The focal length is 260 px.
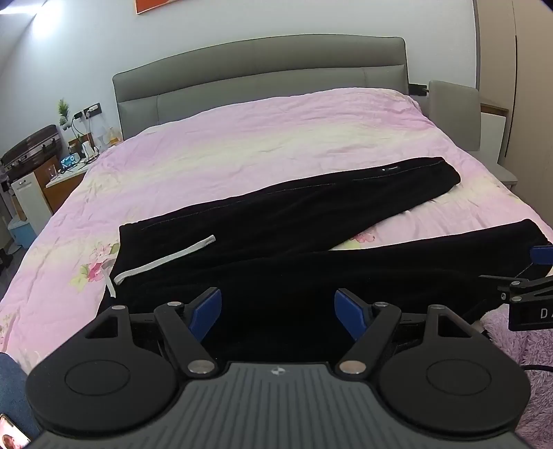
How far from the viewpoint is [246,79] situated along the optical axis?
1278 mm

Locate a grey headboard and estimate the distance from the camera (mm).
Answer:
(259, 69), 1268 mm

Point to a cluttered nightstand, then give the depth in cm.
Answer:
(69, 162), 142.2 cm

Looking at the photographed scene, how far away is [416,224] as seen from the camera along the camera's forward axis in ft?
1.588

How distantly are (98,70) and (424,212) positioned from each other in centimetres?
207.7

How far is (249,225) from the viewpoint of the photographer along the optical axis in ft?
1.776

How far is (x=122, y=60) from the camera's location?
1.226 meters

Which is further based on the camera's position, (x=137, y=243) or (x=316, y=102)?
(x=316, y=102)

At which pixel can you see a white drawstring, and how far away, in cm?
(162, 261), 46.8 cm

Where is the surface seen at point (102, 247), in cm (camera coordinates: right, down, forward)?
(-43.5, 4.5, 52.7)

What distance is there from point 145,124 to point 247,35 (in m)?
0.840

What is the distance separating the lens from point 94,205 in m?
0.715

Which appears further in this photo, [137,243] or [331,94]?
[331,94]

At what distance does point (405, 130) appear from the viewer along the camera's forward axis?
93.5cm

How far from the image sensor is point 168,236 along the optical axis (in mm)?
513

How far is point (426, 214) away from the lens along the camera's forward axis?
505mm

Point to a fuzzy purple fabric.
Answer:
(518, 345)

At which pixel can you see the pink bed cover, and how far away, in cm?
(242, 145), 89.6 cm

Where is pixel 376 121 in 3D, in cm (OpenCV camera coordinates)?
(42.7, -46.4, 97.1)

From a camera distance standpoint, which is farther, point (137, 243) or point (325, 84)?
point (325, 84)

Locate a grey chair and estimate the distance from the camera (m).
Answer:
(456, 114), 1.083 m

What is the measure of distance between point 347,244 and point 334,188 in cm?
19.8

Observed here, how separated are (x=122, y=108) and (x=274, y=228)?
150.4cm
